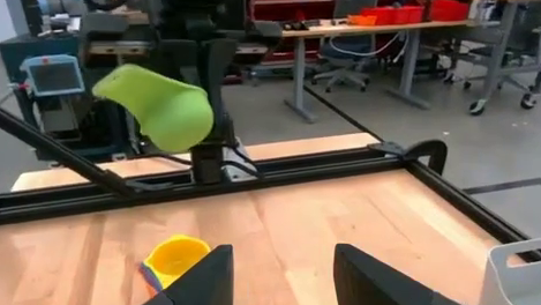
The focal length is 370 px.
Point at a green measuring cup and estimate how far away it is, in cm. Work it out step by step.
Position in the image: (158, 101)
Opposite edges: (139, 125), (176, 79)
Apparent size = √((176 - 139)² + (125 - 79)²) = 59 px
True size ≈ 4.5 cm
Depth = focal length · true size / apparent size = 370 · 4.5 / 59 = 28.2 cm
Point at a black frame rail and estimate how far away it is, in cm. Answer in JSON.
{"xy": [256, 175], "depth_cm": 64.2}
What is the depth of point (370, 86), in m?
4.09
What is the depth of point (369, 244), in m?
0.50
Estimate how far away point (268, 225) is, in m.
0.55
